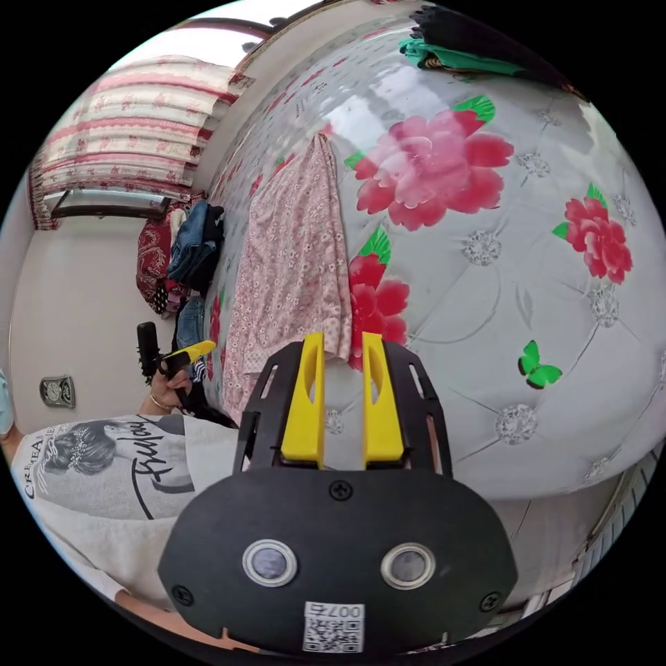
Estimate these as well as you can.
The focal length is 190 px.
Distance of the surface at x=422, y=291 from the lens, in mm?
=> 157
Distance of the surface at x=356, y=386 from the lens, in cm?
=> 20.6
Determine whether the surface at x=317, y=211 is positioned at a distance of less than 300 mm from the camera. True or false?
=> true
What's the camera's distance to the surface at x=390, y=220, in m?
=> 0.181
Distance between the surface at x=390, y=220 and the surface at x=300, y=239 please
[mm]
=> 128
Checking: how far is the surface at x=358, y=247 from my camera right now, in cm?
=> 21.0
